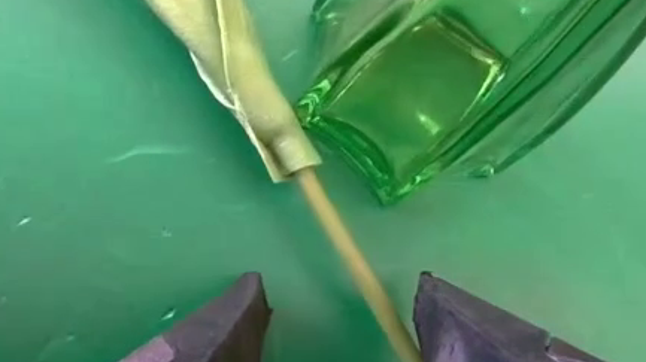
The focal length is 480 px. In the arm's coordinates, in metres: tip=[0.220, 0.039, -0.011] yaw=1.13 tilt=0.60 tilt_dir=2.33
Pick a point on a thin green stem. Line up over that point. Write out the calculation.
Thin green stem: pixel (360, 274)
Spot straight below the gripper: (336, 296)
Gap right in the picture ≈ 0.005 m
Gap up in the picture ≈ 0.005 m
Picture right, in the arm's axes = (cos(yaw), sin(yaw)) = (cos(1.13), sin(1.13)) = (0.427, 0.904)
Picture up, in the arm's axes = (-sin(yaw), cos(yaw)) = (-0.904, 0.427)
Move = gap right × picture right + gap up × picture up = 0.005 × (0.427, 0.904) + 0.005 × (-0.904, 0.427) = (-0.002, 0.007) m
New position = tip + move = (0.220, 0.039) + (-0.002, 0.007) = (0.218, 0.046) m
Length of the move = √((-0.002)² + 0.007²) = 0.007 m
Already lined up (within 0.02 m)? 0.007 < 0.02, so yes
